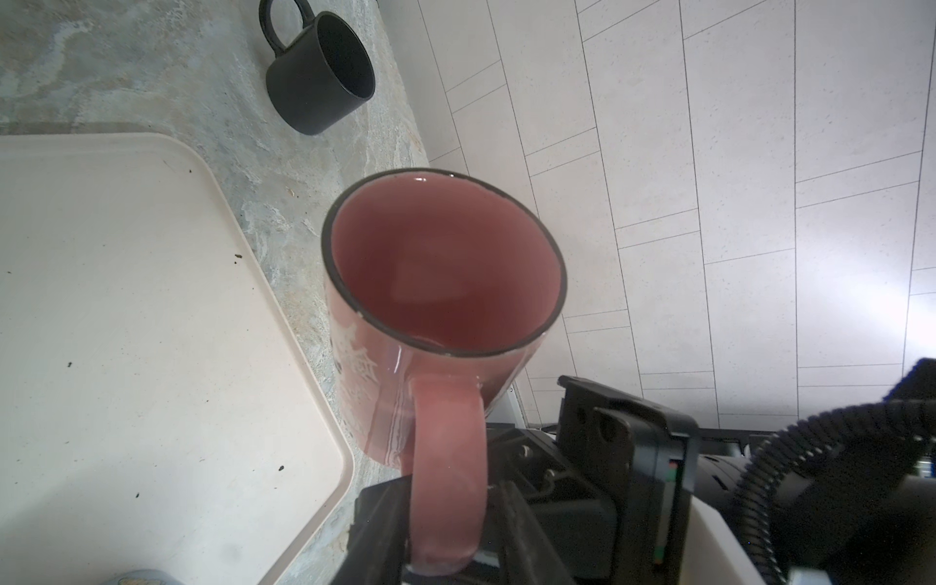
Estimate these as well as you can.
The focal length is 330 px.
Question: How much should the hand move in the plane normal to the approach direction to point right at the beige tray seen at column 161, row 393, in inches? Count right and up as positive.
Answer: [-9.2, -3.4]

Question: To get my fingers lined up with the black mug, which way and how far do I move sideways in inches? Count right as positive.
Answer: -5.2

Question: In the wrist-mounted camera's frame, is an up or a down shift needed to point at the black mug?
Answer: up

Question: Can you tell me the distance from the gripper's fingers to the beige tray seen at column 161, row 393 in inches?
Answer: 11.5

